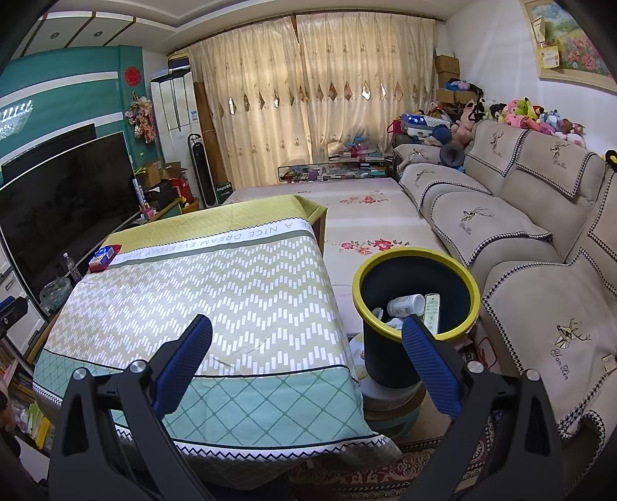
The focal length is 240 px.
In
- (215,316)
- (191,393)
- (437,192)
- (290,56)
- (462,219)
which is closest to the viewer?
(191,393)

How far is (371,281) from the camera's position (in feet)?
1.499

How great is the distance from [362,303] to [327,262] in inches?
35.93

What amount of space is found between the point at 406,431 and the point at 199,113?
331.3 cm

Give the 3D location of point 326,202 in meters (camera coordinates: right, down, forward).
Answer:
(0.175, -0.433, 1.997)

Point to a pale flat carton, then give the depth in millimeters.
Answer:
[431,312], 402 millimeters

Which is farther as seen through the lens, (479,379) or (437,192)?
(437,192)

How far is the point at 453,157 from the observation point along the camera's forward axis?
5.576 ft

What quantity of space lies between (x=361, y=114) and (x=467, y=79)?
142.5 cm

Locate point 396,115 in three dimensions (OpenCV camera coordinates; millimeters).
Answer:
(1088, -1663, 2375)

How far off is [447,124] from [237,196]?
2.410 m

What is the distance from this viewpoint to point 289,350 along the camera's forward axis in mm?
256

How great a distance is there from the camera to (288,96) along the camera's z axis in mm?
2434

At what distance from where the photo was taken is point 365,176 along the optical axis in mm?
2467

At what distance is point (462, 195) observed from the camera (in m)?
1.149

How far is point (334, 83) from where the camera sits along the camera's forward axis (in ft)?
7.466

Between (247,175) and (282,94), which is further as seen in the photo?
(247,175)

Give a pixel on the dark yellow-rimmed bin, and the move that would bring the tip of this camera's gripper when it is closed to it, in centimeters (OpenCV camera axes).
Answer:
[416, 288], offset (24.6, 4.4, 35.8)

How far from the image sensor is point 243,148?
2.788m
